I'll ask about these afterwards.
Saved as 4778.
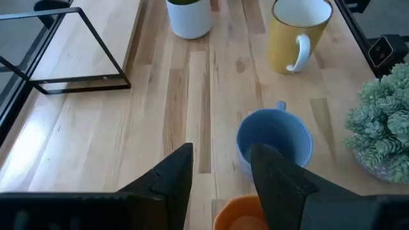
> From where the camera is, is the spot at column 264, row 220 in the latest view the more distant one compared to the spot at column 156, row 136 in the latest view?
nope
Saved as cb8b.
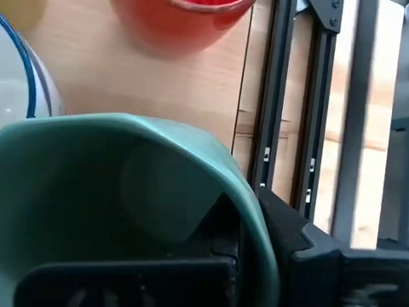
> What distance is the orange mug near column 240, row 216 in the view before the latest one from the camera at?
approx. 28.3 cm
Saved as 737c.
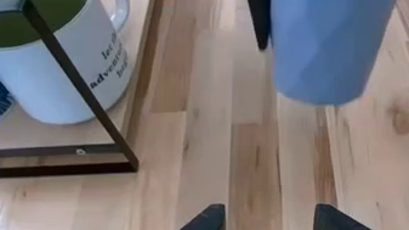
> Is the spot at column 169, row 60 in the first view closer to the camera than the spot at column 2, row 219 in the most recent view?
nope
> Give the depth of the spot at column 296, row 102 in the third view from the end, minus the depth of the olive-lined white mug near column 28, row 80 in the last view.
9.0 cm
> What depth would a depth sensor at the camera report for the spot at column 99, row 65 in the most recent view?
approx. 30.9 cm
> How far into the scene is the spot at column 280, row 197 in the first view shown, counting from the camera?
approx. 7.4 cm
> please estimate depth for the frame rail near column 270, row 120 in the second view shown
approx. 27.6 cm
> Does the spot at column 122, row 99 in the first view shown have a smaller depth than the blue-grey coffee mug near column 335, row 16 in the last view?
nope
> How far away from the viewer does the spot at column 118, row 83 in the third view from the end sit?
approx. 43.5 cm
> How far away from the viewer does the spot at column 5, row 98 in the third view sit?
approx. 35.2 cm
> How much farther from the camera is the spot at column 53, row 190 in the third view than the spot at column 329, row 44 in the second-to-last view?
6.6 cm
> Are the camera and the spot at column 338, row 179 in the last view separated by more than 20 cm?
yep
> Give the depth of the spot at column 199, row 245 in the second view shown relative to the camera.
approx. 6.3 cm
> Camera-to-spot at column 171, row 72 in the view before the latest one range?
approx. 22.3 cm
